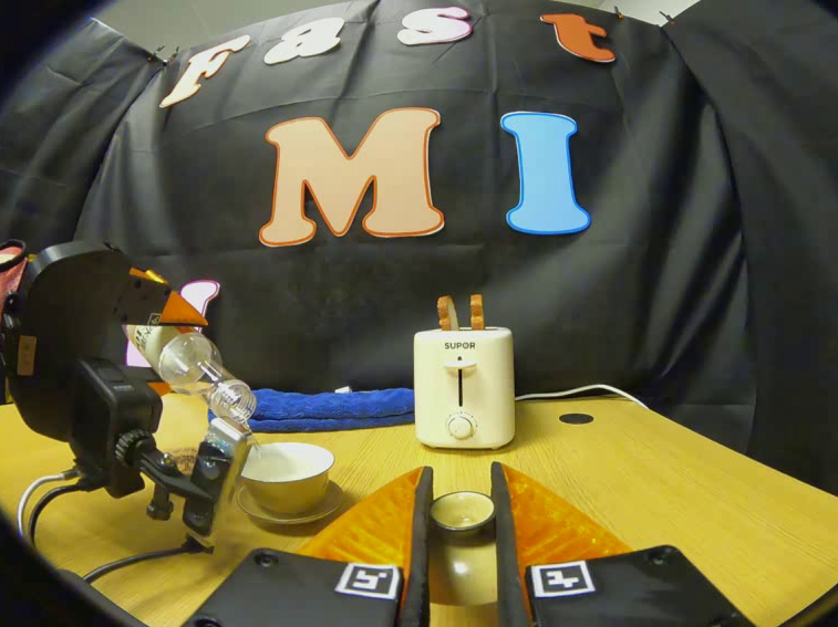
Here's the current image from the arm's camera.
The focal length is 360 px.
Seen from the camera, is the motion right or left when the hand shifts sideways from where the white toaster is to where the cup is?
(a) left
(b) right
a

If you cut the photo in half but wanted to keep the part of the blue towel at pixel column 290, row 411, which half would you keep, right or left?
(a) left
(b) right
a

Shifting the white toaster which way, right or left in the camera view, would widen the horizontal gap between it and the cup?
(a) left
(b) right
b

If this photo were rotated 180 degrees, which would then sit nearer the top edge, the white toaster or the cup?
(a) the white toaster
(b) the cup
b

